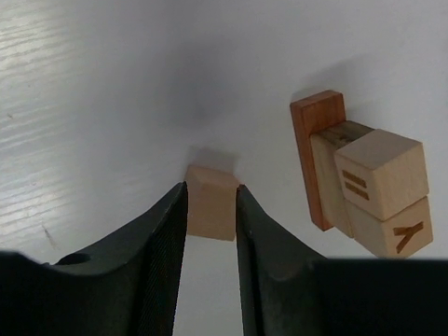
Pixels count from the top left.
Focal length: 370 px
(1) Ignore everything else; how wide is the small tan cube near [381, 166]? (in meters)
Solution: 0.045
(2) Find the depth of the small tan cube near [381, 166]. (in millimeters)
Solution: 164
